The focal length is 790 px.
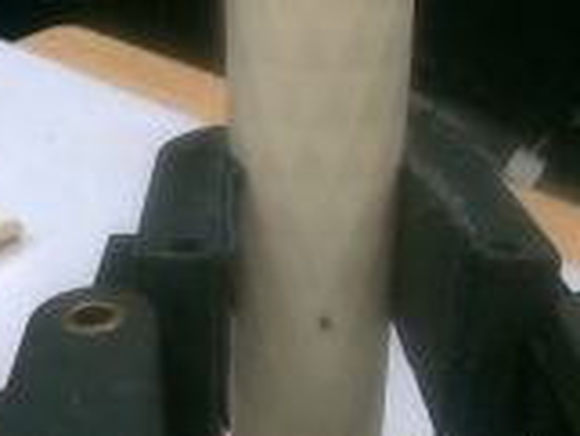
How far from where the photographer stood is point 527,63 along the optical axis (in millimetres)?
1831

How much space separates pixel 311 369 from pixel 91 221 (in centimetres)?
35.5

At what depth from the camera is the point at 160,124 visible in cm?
52.8

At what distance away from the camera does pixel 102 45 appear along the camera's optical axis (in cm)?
65.7

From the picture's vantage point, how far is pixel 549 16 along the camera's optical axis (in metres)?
1.748

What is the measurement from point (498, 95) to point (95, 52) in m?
1.453

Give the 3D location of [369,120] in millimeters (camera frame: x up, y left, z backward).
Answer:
(11, -9, -89)

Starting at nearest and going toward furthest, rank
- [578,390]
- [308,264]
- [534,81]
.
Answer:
[578,390] → [308,264] → [534,81]

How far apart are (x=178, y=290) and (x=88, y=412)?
0.018 meters

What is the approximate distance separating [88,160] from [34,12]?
3.243 ft

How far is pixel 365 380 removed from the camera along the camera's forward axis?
98 mm

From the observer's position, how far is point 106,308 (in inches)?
2.88

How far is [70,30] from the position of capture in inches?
26.59

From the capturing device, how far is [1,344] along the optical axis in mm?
351

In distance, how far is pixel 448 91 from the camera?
79.20 inches

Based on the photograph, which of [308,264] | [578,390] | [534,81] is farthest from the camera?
[534,81]

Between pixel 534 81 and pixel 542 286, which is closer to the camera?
pixel 542 286

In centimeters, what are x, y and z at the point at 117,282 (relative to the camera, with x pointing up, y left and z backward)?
(-0.6, 1.8, -7.9)

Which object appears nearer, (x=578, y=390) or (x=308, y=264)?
(x=578, y=390)

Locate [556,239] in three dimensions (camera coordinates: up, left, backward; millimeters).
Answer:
(-13, -163, -491)

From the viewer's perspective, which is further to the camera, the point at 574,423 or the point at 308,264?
the point at 308,264

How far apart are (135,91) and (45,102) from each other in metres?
0.076

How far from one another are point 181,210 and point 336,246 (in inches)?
0.75
